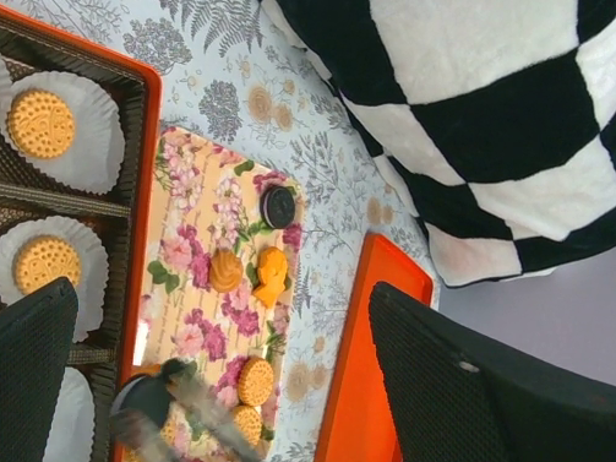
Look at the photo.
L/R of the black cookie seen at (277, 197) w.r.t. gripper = right
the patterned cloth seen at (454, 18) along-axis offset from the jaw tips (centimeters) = 35.7
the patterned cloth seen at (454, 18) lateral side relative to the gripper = right
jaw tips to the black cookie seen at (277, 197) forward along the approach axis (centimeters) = 29.9
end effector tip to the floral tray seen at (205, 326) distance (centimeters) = 35.3
